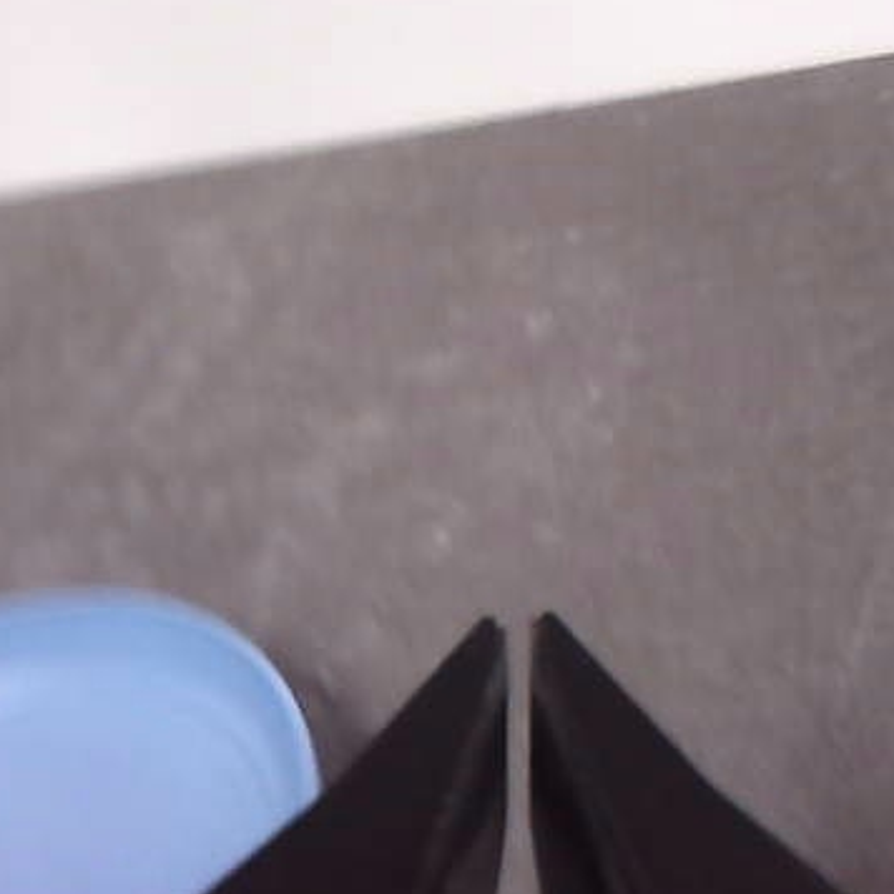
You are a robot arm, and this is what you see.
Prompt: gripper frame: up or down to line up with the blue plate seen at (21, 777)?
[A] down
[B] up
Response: [A]

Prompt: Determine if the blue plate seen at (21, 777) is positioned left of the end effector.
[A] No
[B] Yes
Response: [B]

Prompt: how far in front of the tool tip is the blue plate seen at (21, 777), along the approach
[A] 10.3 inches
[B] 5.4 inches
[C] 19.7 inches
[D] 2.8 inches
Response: [B]

